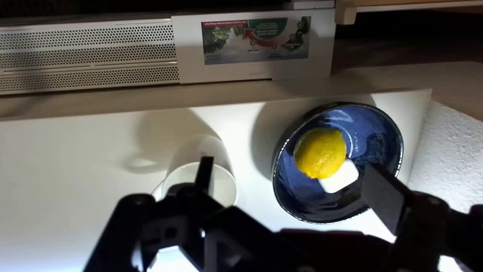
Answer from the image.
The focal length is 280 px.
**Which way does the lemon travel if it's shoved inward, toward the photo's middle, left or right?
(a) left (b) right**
a

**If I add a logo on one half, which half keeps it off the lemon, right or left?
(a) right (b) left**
b

